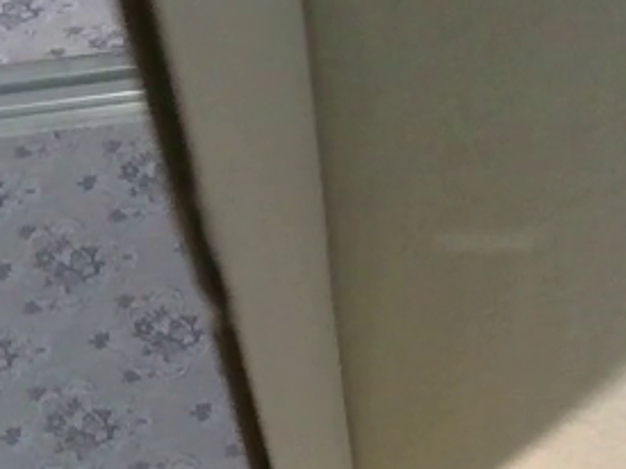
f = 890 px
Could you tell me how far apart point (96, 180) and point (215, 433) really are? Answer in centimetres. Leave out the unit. 20.2
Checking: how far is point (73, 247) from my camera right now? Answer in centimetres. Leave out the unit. 63.6
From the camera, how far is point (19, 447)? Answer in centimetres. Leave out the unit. 59.6
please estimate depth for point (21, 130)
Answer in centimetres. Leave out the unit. 66.0
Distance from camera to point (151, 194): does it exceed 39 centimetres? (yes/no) Yes.
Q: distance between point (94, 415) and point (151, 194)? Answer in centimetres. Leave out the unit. 16.1
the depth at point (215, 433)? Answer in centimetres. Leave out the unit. 59.6
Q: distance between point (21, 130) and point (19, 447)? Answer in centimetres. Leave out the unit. 22.9
